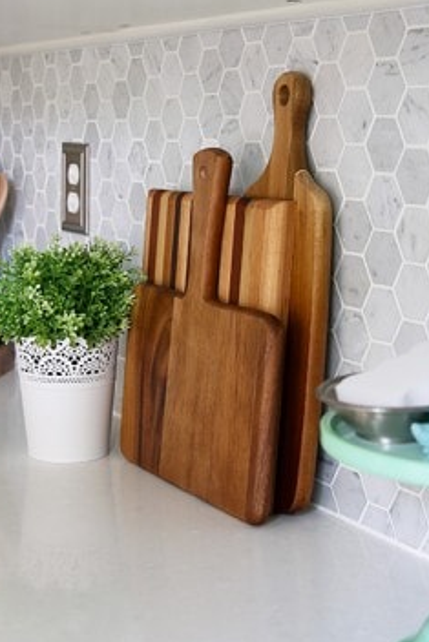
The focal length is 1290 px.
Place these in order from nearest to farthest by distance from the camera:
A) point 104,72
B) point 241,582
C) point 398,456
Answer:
point 398,456, point 241,582, point 104,72

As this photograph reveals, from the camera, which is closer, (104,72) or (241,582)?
(241,582)

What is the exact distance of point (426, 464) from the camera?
0.86 meters

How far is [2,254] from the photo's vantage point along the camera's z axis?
83.0 inches

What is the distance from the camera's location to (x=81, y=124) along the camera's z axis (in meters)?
1.81

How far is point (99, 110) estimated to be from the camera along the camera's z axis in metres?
1.75

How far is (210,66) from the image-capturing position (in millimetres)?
1467

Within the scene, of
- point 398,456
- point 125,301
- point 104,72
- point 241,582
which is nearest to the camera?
point 398,456

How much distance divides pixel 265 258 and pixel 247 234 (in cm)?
4

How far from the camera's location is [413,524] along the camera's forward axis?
3.97ft

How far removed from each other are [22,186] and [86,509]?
824mm

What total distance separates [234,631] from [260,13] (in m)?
0.64

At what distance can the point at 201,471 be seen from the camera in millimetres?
1336

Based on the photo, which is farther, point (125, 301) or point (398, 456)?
point (125, 301)

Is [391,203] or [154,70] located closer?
[391,203]

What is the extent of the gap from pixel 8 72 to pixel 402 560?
115 centimetres

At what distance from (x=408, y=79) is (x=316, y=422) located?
0.34 m

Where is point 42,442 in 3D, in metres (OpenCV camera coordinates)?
(-0.20, 0.14, 1.49)

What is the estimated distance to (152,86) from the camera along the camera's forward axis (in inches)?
63.2

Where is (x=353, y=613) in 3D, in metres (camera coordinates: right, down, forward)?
(0.11, 0.24, 1.08)

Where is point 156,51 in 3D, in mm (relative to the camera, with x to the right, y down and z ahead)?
(-73, -336, 1592)

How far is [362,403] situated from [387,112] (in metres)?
0.37

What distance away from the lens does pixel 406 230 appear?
1.19 meters
